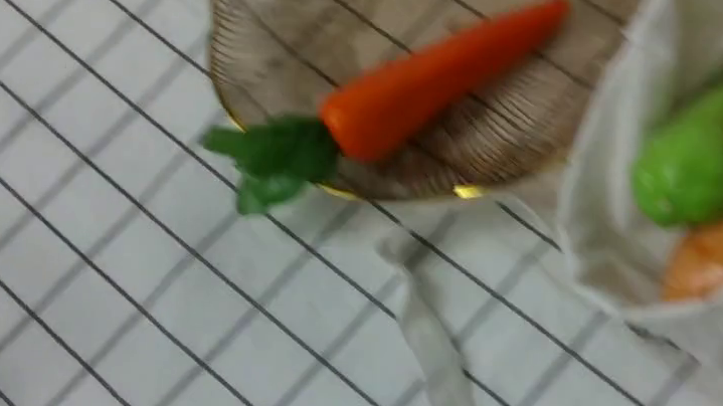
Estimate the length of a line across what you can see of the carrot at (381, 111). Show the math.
Real span ≈ 16.5 cm
Endpoints: (238, 169), (529, 53)
Apparent span = √((529 − 238)² + (169 − 53)²) = 313 px
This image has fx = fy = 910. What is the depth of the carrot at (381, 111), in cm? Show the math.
Depth = focal length × real span ÷ apparent span = 910 × 16.5 ÷ 313 = 48.0 cm
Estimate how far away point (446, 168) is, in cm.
47.2
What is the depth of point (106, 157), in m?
0.511
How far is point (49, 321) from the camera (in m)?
0.486
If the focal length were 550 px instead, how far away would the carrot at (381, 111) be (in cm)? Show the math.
Depth = focal length × real span ÷ apparent span = 550 × 16.5 ÷ 313 = 29.0 cm
